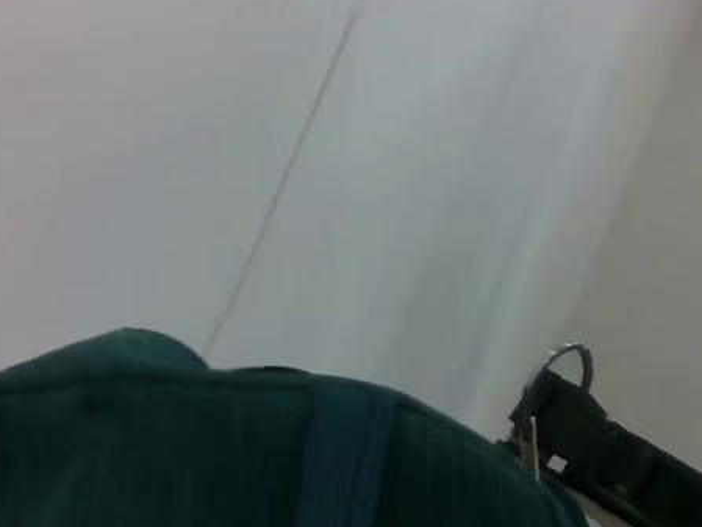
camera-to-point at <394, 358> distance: 1.022 metres
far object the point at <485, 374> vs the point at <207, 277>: the point at <485, 374>
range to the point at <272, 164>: 0.700 metres
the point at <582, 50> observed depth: 1.176 metres
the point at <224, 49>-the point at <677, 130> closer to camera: the point at <224, 49>
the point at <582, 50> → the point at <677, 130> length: 0.462 metres
